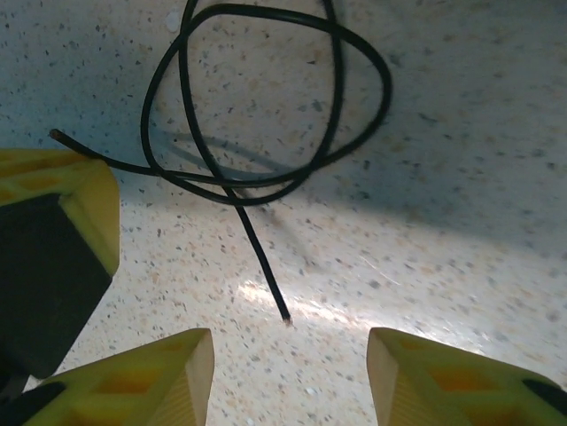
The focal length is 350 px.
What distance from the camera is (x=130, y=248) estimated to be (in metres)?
0.18

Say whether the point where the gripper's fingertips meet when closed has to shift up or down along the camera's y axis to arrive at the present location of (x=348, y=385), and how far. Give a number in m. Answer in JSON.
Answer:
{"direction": "down", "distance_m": 0.041}

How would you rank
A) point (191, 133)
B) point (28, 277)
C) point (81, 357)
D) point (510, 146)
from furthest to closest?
point (81, 357) > point (191, 133) > point (510, 146) > point (28, 277)

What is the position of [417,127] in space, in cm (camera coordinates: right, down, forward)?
(4.8, -3.2, 12.4)

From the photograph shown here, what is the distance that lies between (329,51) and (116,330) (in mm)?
180

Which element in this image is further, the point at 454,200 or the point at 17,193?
the point at 454,200

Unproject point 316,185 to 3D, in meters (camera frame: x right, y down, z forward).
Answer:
(0.013, -0.013, 0.140)

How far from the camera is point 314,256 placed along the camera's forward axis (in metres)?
0.15

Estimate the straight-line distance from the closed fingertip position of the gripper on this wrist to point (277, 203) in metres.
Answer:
0.07

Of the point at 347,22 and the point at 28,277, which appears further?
the point at 347,22

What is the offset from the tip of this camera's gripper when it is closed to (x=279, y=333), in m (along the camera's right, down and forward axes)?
(-0.004, 0.019, 0.067)

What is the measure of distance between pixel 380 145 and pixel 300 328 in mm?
86

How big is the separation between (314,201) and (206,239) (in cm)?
5.5

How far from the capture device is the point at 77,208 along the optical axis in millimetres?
98

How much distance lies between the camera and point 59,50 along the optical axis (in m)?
0.17

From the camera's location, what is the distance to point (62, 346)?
0.349ft

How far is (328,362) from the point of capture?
0.509 ft

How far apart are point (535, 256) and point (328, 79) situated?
9.7 centimetres

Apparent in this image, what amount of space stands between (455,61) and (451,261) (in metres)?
0.07

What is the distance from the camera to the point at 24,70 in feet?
0.57

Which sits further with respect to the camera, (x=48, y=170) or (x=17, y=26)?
(x=17, y=26)

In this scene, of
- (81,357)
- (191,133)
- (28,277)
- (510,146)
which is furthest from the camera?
(81,357)

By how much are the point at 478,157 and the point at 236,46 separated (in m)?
0.10

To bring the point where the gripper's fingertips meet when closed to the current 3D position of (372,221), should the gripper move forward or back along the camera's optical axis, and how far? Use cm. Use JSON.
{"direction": "forward", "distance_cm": 4.3}

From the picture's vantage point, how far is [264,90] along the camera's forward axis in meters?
0.14

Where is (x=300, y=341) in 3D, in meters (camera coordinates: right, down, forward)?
(0.007, 0.057, 0.157)

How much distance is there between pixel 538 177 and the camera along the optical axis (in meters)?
0.12
